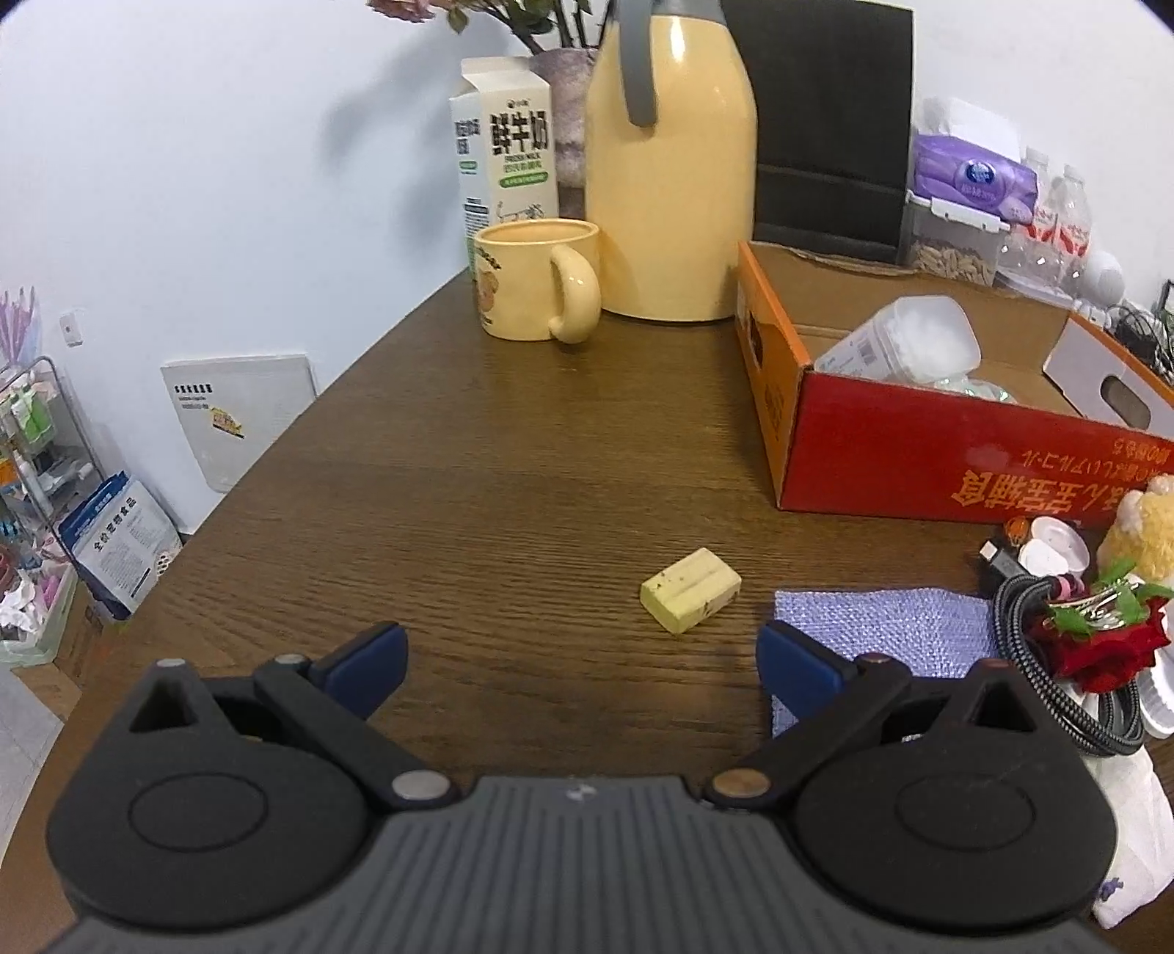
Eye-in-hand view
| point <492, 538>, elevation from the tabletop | 0.0 centimeters |
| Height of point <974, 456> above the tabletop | 4.2 centimeters |
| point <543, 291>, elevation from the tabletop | 4.0 centimeters |
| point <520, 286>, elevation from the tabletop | 4.4 centimeters |
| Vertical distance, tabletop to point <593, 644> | 0.0 centimeters |
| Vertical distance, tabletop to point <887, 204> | 10.0 centimeters |
